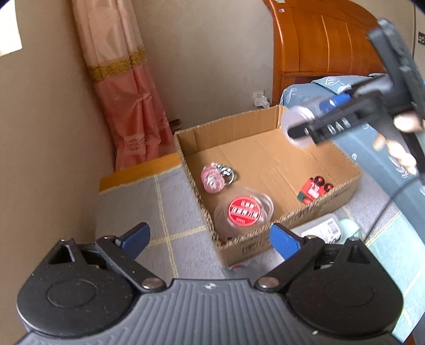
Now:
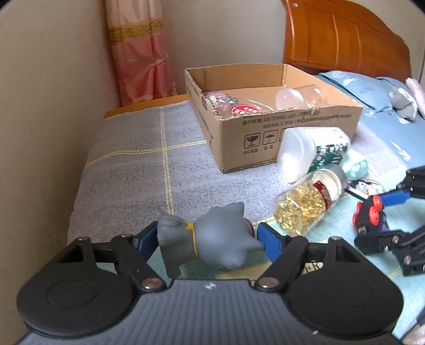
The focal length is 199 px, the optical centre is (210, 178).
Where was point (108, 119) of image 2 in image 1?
[105, 193]
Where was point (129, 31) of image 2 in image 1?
[109, 69]
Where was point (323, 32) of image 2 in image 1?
[313, 36]
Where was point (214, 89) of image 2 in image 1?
[207, 146]
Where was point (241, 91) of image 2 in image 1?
[235, 146]
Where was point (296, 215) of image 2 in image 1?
hidden
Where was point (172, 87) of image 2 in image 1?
[163, 117]
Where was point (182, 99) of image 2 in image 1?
[174, 162]
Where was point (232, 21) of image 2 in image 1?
[217, 35]
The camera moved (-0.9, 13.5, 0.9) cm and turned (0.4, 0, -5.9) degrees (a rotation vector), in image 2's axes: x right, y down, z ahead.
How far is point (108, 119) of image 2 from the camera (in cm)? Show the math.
Match in image 1: (105, 193)
Lens distortion: too large to triangulate
Estimated depth: about 36.6 cm
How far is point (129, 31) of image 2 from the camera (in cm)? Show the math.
Match in image 1: (109, 69)
Lens distortion: too large to triangulate
Estimated depth: about 53.3 cm
